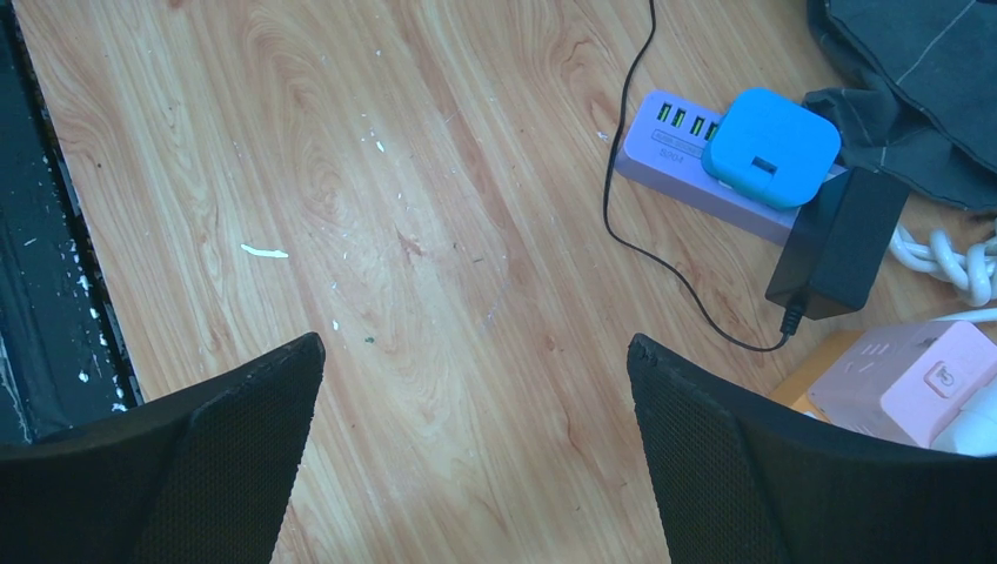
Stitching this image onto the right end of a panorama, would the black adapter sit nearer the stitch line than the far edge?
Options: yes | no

no

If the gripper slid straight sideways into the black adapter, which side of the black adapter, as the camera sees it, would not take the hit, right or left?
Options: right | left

right

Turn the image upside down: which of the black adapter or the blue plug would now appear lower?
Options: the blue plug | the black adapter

the blue plug

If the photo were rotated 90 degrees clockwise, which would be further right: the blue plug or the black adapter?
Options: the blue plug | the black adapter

the blue plug

